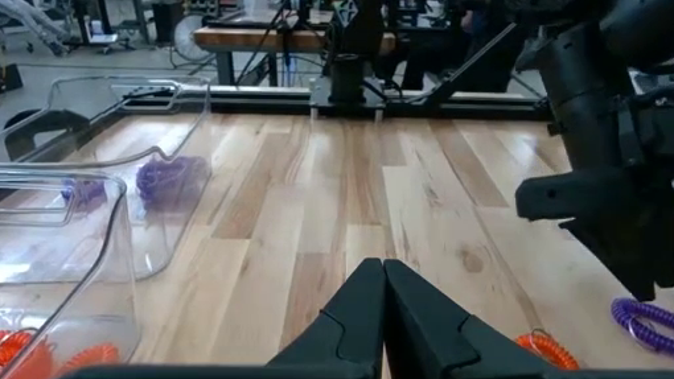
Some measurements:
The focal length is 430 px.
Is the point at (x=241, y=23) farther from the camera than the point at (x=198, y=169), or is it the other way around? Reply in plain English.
Of the point at (x=241, y=23) and the point at (x=198, y=169), the one farther from the camera is the point at (x=241, y=23).
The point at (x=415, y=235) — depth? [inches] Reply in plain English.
The point at (x=415, y=235) lies at roughly 15.5 inches from the camera.
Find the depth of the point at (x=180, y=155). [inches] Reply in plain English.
The image puts the point at (x=180, y=155) at a depth of 16.1 inches.
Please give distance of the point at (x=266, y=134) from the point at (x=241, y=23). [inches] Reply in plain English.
The point at (x=266, y=134) and the point at (x=241, y=23) are 29.0 inches apart.
